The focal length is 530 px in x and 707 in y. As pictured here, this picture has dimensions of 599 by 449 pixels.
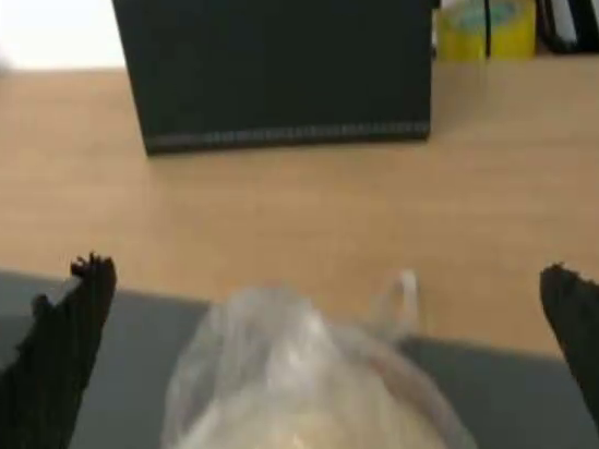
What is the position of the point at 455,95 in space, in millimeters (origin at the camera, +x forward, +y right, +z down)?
(401, 114, -71)

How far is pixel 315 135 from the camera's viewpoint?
35.9cm

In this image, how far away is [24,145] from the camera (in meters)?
0.445

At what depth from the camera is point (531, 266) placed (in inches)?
10.55

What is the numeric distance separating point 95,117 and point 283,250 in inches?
9.94

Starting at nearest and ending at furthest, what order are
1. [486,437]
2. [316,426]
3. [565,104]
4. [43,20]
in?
1. [316,426]
2. [486,437]
3. [565,104]
4. [43,20]

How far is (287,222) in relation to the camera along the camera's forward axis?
31.5 cm

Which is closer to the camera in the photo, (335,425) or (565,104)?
(335,425)

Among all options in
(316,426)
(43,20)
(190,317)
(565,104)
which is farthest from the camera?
(43,20)

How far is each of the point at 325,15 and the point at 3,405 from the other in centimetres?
27.7

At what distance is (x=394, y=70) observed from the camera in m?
0.333

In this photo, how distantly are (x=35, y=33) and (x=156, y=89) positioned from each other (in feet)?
0.966

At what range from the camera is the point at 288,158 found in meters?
0.363

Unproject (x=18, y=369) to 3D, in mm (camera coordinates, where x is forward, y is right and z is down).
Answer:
(85, -47, 18)

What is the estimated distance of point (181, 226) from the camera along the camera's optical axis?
0.327 meters

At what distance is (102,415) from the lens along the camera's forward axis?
0.229 metres

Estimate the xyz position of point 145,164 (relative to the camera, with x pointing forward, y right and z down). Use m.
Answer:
(0.388, -0.114, -0.033)

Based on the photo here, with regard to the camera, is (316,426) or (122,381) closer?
(316,426)

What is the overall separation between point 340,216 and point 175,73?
0.136 meters

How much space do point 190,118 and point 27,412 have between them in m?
0.294

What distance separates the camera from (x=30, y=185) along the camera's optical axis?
392mm

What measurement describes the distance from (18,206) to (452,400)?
0.314 m

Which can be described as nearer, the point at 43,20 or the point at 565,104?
the point at 565,104
